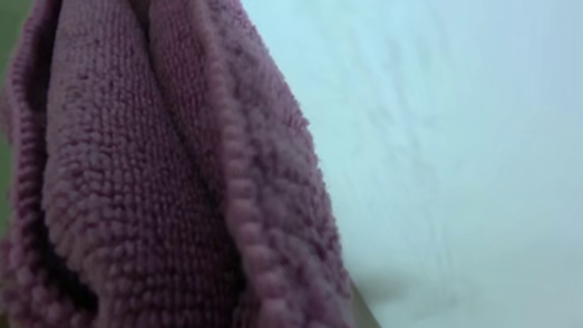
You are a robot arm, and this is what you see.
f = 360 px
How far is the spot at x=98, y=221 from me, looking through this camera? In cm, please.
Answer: roughly 5.8 centimetres
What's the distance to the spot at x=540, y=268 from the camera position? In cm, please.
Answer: roughly 50.7 centimetres
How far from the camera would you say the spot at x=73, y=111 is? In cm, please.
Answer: roughly 6.7 centimetres
